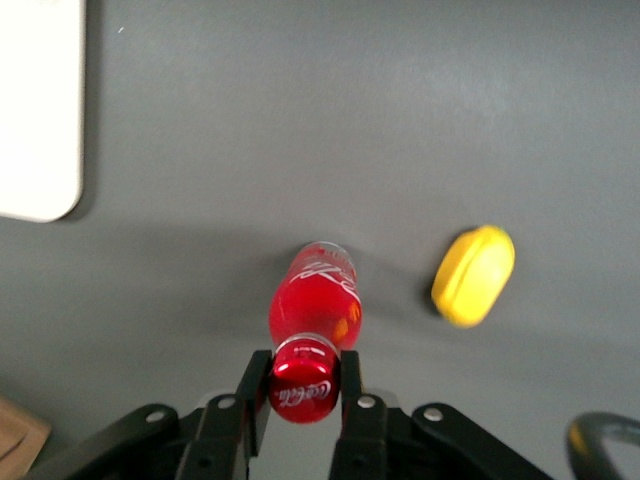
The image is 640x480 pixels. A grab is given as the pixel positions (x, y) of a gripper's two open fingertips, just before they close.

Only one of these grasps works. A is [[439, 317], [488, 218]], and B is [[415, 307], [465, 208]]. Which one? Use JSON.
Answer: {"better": "A", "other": "slips"}

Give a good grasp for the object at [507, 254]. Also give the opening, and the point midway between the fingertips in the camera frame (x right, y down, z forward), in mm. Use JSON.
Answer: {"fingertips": [[429, 309], [509, 229]], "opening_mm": 90, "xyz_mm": [116, 25, 310]}

